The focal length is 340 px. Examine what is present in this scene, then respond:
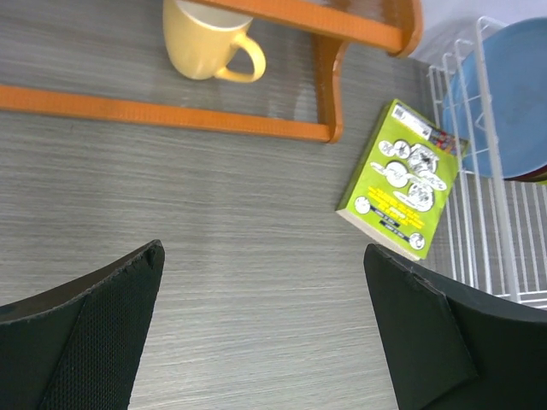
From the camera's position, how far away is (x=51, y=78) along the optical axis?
33.2 cm

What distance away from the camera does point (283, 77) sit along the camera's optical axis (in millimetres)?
441

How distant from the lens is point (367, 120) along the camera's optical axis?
1.595 ft

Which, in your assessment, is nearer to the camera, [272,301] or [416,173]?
[272,301]

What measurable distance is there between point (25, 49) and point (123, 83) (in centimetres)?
9.1

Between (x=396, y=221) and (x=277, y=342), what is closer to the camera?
(x=277, y=342)

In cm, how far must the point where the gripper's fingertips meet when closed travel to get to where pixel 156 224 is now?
23.2

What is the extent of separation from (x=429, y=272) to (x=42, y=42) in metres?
0.409

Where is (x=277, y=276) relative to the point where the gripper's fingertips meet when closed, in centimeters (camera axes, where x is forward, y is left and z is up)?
(24.0, -0.7, -6.2)

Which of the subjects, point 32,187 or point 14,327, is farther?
point 32,187

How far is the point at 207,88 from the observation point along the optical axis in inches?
15.55

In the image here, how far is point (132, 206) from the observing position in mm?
342

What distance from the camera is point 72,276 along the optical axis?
310mm

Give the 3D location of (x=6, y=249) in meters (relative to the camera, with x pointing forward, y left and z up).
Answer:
(0.295, 0.238, -0.038)

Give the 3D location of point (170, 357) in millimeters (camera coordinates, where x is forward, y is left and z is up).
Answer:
(331, 103, -150)

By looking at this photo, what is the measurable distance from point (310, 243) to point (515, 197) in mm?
417

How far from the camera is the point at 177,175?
0.365 m

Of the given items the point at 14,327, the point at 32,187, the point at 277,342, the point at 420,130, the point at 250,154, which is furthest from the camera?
the point at 420,130

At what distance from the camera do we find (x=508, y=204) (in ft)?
1.886

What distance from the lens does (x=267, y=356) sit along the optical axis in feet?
1.209

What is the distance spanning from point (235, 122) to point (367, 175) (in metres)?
0.184

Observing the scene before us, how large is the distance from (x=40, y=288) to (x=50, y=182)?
0.098 meters

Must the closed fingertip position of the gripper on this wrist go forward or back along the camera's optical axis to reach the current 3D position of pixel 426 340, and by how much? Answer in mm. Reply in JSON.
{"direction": "back", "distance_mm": 57}

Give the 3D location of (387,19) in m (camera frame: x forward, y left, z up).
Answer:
(0.332, -0.113, 0.188)

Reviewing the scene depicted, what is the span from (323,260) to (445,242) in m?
0.217

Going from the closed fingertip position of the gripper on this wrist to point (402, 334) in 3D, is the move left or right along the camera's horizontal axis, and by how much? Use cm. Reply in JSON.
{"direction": "right", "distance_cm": 4.5}

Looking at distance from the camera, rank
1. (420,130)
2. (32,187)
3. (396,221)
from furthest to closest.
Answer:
(420,130)
(396,221)
(32,187)
